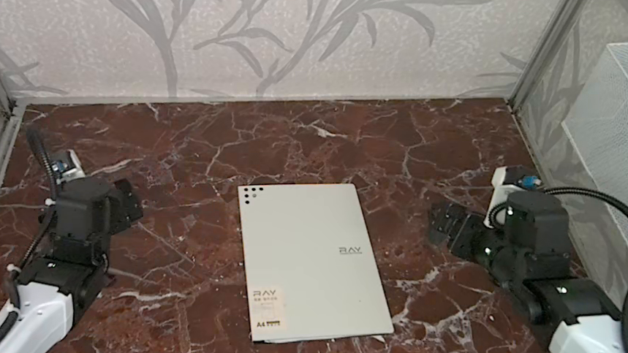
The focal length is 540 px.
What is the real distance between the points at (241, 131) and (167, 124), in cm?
16.6
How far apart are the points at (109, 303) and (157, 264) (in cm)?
10.6
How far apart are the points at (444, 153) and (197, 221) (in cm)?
54.7
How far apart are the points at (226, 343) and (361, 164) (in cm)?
47.0
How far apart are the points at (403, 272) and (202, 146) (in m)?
0.479
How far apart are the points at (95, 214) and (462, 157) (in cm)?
81.3
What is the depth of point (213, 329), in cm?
90.4
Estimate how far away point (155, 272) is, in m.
0.969
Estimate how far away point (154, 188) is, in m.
1.089
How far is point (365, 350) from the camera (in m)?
0.882
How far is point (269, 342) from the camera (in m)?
0.875
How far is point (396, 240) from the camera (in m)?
1.014
